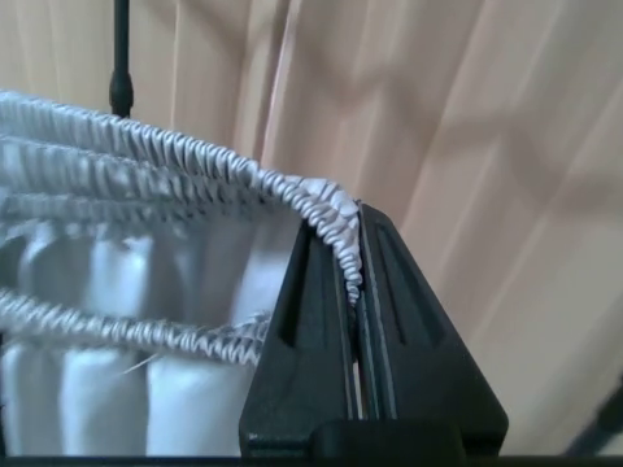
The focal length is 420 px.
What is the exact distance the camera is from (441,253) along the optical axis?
70.1 centimetres

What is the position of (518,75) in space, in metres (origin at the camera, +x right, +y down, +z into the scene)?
(0.267, -0.203, 0.539)

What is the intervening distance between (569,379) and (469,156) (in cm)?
41.6

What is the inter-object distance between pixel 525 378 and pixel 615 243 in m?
0.291

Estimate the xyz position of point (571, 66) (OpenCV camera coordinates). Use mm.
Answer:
(315, -202, 503)

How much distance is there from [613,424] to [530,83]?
1.309ft

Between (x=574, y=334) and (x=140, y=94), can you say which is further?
(x=140, y=94)

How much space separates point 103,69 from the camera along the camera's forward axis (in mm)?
802

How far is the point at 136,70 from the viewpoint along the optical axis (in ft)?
2.607

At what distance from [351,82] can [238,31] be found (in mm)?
198

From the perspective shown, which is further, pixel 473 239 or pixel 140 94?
pixel 140 94

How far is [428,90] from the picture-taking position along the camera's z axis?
57.6 cm

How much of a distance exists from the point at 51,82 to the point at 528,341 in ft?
3.466

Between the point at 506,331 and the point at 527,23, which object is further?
the point at 506,331

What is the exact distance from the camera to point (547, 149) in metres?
0.551

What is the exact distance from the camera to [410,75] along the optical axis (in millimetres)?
579

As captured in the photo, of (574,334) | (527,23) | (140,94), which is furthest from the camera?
(140,94)

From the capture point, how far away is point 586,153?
531mm

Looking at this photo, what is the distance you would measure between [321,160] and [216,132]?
0.641ft

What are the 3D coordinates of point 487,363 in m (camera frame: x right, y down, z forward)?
(0.317, 0.235, 0.753)

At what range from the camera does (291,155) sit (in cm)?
70.9

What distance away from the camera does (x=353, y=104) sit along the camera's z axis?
668 mm

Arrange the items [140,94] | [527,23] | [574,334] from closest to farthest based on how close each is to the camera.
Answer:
[527,23] < [574,334] < [140,94]
